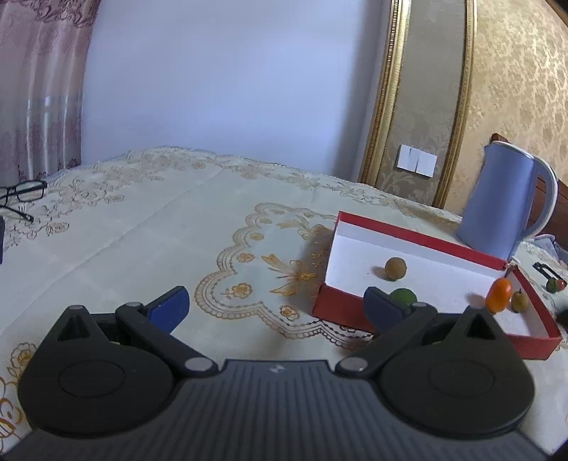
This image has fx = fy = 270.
**Question:** Let me check the distance from the surface at (289, 237) to the surface at (330, 291).
A: 7 cm
B: 14 cm
**Answer:** B: 14 cm

**Question:** How far does the surface at (371, 45) lie from the point of view of this shot?
A: 268 cm
B: 494 cm
C: 79 cm
D: 145 cm
**Answer:** C: 79 cm

**Question:** How far away does the surface at (199, 139) sit from the point where this was shot?
A: 649 cm
B: 179 cm
C: 94 cm
D: 341 cm
**Answer:** C: 94 cm

**Question:** Looking at this photo, what's the depth of the surface at (289, 237)?
A: 33 cm
B: 16 cm
**Answer:** A: 33 cm

